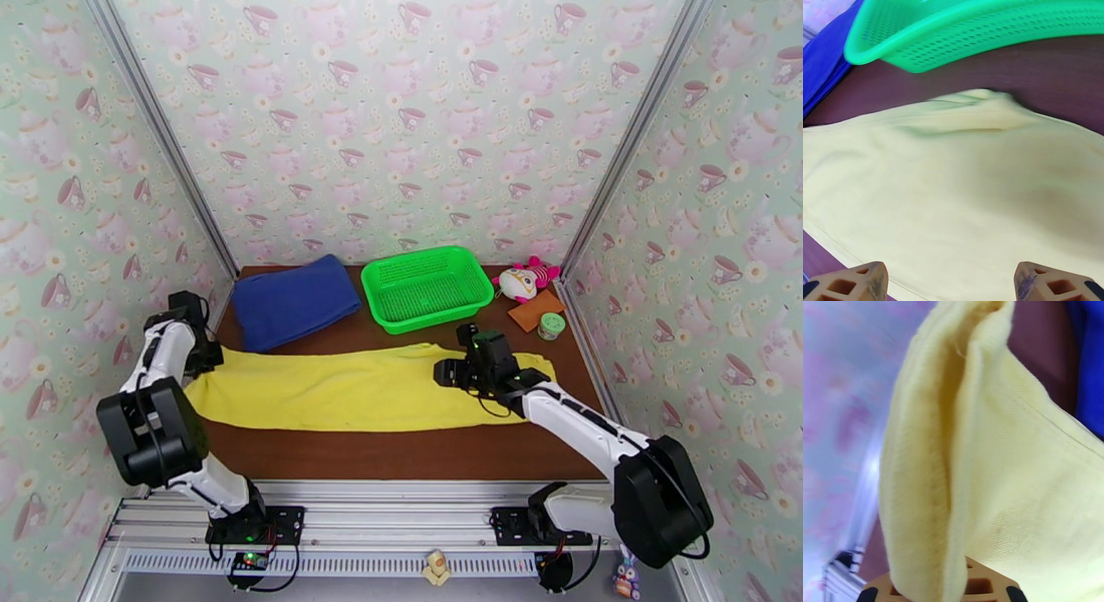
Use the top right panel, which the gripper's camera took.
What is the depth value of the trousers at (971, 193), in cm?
18.8 cm

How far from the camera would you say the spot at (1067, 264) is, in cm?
13.6 cm

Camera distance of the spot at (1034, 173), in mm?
174 mm

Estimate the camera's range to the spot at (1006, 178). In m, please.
0.181 m

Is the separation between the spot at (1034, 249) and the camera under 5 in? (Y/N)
N

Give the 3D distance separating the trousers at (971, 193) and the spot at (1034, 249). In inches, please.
3.0 in

